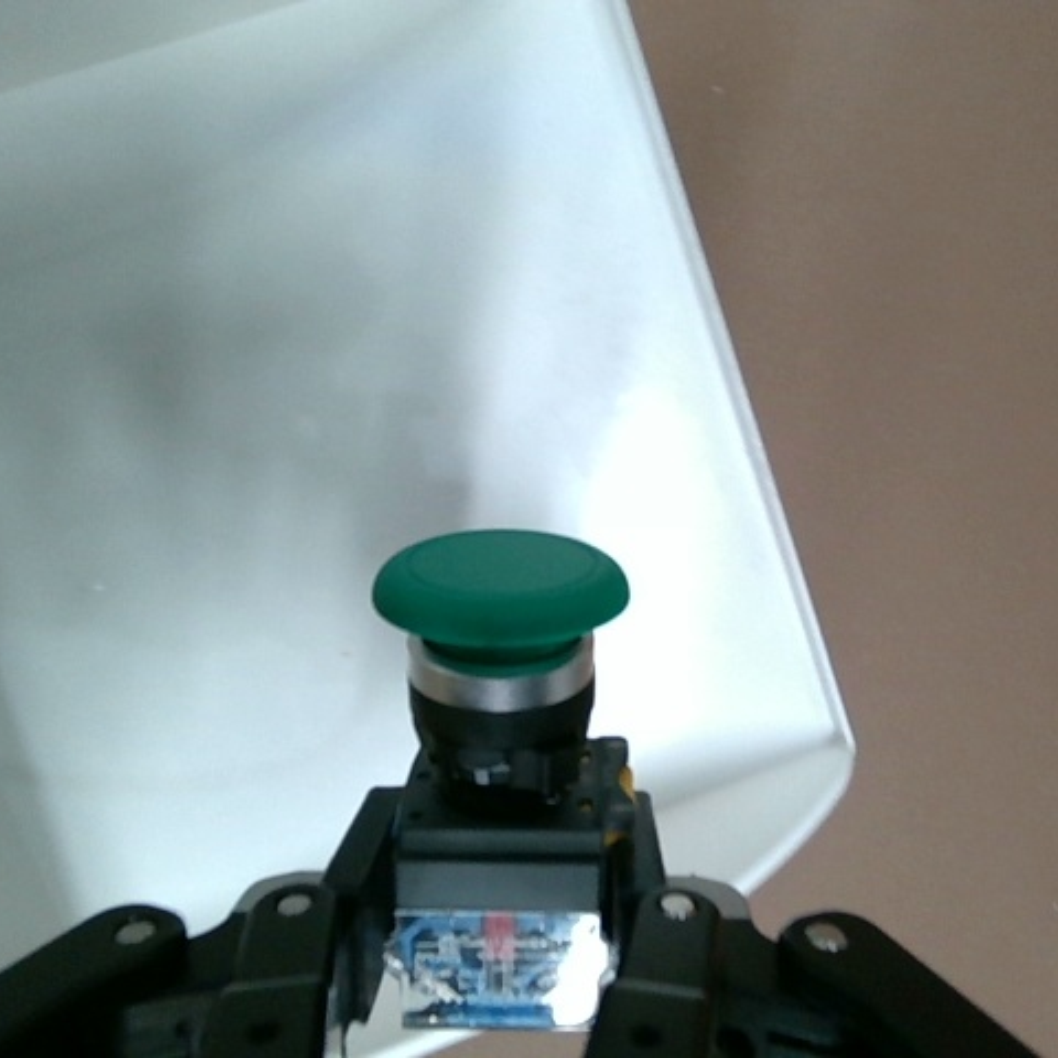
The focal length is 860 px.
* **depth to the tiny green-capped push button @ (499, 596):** 13.3 cm
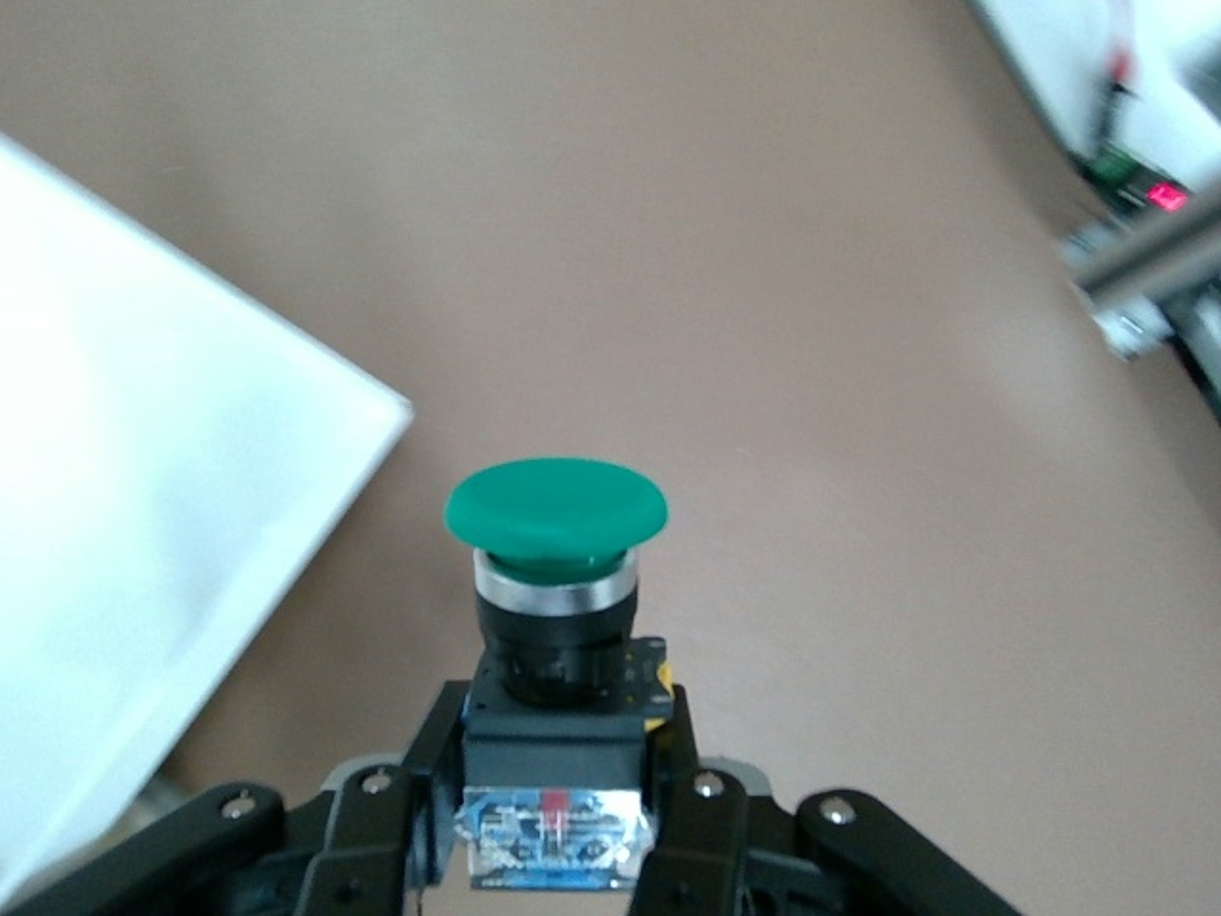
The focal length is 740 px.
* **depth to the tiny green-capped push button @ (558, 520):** 12.8 cm
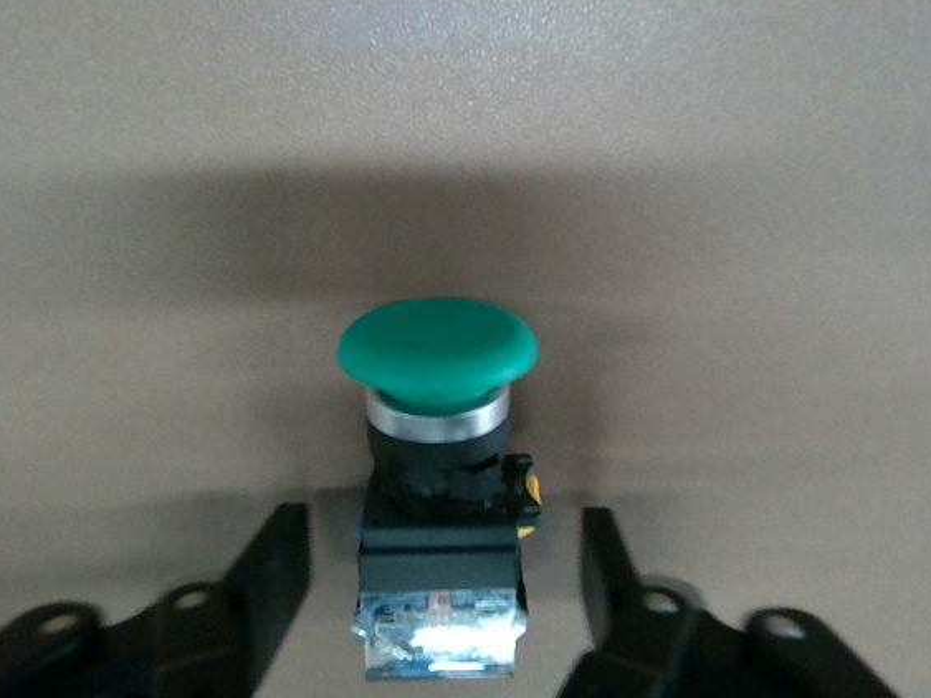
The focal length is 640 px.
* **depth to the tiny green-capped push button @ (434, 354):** 12.2 cm
